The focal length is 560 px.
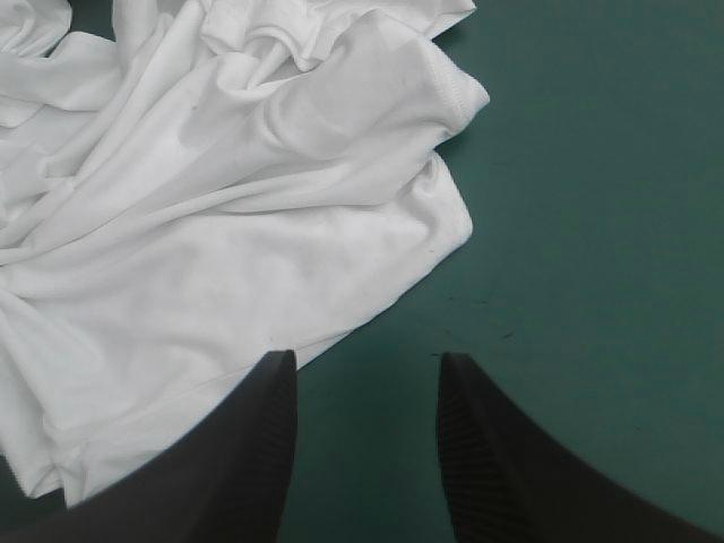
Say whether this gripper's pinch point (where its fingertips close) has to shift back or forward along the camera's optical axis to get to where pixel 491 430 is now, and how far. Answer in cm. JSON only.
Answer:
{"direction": "back", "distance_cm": 3.5}

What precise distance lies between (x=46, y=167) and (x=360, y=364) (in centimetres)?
21.7

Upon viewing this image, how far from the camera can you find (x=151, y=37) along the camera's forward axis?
353 millimetres

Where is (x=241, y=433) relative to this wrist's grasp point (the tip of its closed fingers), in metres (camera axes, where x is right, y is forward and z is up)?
(-0.019, -0.038, 0.004)

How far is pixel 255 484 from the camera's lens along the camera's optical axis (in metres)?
0.084

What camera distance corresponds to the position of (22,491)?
0.317 meters

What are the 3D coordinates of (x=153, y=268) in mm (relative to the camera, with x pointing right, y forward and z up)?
(-122, 329, -14)

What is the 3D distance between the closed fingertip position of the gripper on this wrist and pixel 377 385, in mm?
212

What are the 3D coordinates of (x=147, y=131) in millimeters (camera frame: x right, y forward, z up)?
(-128, 339, 68)

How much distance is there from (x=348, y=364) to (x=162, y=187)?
0.153m

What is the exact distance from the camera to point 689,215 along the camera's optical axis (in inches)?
13.47

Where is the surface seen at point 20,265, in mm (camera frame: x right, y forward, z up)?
(-199, 330, -12)

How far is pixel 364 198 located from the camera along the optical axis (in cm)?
33.5

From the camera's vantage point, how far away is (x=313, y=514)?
31.6 centimetres

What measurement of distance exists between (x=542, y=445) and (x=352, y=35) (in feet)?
0.905

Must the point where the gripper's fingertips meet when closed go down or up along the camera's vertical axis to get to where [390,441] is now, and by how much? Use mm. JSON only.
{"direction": "down", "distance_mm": 81}

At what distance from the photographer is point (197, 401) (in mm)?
317

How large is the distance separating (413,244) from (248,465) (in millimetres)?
258

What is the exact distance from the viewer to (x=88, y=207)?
32.6 centimetres

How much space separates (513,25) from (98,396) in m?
0.339

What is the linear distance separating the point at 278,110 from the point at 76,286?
15.8cm

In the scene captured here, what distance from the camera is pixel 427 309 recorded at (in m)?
0.335
